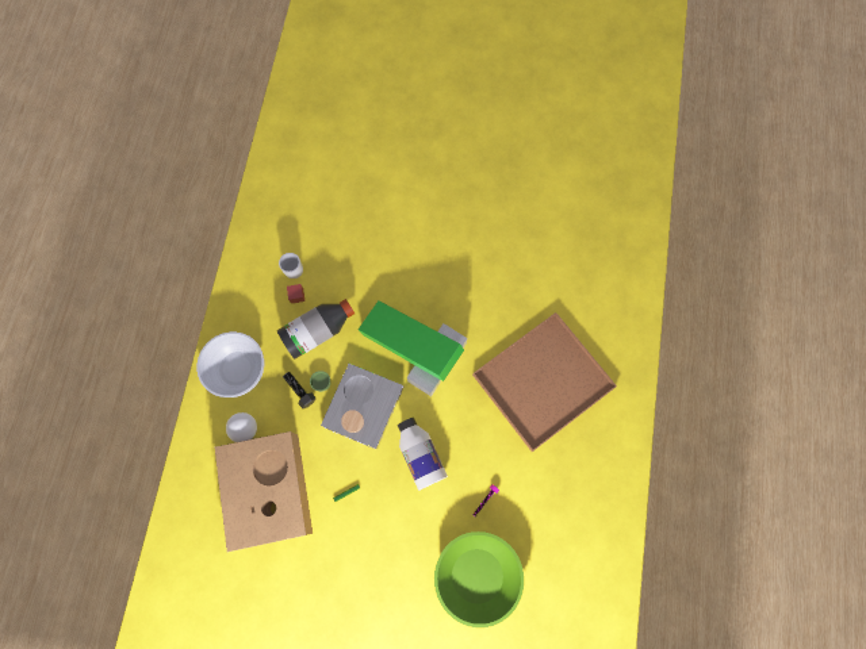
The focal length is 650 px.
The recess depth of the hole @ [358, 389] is 0.5 inches.
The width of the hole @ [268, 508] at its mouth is 0.9 inches.
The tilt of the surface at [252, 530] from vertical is 90 deg.
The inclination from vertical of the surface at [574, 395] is 90 deg.
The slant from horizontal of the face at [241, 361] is 1 deg.
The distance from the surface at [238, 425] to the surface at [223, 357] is 5.3 inches.
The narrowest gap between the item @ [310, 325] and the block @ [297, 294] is 1.2 inches.
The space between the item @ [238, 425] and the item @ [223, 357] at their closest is 1.0 inches.
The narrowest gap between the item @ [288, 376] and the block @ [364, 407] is 1.1 inches.
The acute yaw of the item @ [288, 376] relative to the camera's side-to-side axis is 50 deg.
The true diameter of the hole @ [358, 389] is 1.9 inches.
